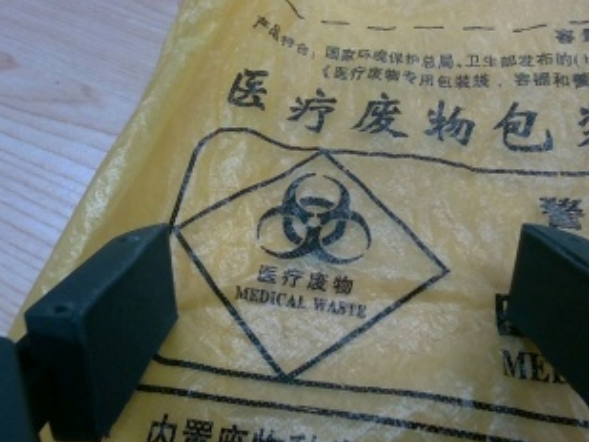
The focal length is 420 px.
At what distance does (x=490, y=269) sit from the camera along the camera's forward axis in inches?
3.94

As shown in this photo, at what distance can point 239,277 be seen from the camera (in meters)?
0.103

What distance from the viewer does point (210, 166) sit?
117mm

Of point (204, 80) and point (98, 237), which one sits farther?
point (204, 80)

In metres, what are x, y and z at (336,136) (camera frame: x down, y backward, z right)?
(-0.025, -0.121, 0.012)

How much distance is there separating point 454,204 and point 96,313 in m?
0.088

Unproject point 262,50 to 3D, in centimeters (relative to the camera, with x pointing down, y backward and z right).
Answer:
(-5.6, -13.6, -1.1)

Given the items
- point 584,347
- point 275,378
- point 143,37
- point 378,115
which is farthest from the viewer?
point 143,37

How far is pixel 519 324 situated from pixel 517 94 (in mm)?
76

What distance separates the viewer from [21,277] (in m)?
0.108

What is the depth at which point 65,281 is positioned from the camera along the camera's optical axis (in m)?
0.066

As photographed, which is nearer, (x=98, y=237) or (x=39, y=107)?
(x=98, y=237)

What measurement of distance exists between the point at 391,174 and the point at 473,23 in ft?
0.231

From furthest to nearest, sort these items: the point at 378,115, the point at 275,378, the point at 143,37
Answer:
the point at 143,37, the point at 378,115, the point at 275,378

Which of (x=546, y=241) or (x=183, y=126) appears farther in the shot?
(x=183, y=126)

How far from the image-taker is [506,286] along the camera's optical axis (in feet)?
0.313

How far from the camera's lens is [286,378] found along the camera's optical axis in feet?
0.300

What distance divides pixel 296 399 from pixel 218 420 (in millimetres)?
17

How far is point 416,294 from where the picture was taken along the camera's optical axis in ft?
0.326

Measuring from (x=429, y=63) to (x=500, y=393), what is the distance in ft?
0.328

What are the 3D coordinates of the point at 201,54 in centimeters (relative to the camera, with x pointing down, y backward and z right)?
(-5.5, -13.7, -3.1)

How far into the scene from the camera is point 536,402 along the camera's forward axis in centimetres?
7.7
